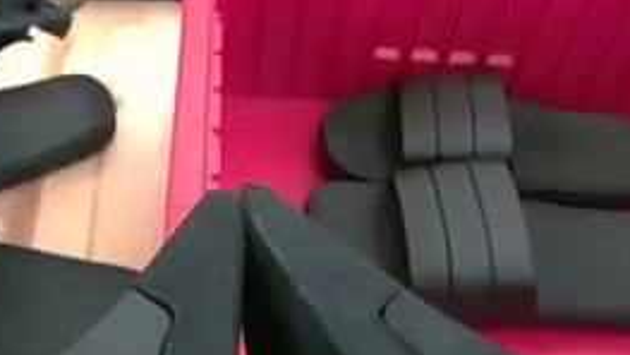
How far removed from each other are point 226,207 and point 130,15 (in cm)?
71.2

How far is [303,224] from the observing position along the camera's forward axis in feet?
0.311

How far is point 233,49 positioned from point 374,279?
0.594 meters

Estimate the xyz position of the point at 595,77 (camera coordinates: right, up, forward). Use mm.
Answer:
(231, 87, 708)

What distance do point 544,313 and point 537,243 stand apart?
53 millimetres

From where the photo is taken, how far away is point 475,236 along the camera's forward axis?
0.567 metres

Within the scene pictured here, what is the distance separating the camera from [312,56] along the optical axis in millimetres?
673

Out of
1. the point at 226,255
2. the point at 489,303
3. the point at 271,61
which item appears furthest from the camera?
the point at 271,61

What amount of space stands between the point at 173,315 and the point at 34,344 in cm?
47.6

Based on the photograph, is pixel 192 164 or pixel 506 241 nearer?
pixel 192 164

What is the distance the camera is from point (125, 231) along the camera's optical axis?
0.598 m

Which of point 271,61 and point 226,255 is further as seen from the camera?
point 271,61

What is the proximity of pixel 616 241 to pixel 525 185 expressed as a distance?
7.1cm

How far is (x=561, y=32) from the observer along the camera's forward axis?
67.2 centimetres

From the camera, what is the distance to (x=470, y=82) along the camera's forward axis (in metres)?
0.667

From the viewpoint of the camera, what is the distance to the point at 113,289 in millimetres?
540

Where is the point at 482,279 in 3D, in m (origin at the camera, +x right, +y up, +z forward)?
(0.107, -0.066, 0.557)

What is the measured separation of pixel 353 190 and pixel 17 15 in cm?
28.6

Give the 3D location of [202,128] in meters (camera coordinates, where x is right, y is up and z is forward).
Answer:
(-0.060, 0.026, 0.408)

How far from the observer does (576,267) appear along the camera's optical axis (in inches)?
23.62

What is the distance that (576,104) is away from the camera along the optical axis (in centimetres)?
73.0

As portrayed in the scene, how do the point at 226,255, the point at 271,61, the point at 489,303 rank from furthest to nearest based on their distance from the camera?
the point at 271,61 > the point at 489,303 > the point at 226,255
